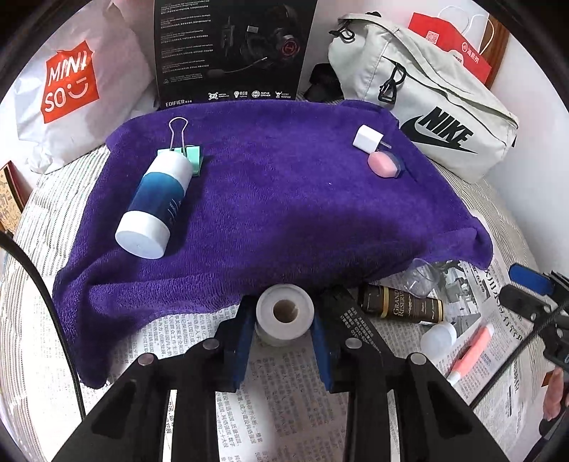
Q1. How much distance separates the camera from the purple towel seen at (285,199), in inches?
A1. 6.8 inches.

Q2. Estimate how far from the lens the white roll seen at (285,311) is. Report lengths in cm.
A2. 10.8 centimeters.

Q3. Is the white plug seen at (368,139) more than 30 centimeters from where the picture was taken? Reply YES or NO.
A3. NO.

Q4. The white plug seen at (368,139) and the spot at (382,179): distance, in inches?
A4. 2.1 inches.

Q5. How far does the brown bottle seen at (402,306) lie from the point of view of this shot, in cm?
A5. 13.0 centimeters.

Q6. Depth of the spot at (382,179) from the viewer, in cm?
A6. 20.9 centimeters.

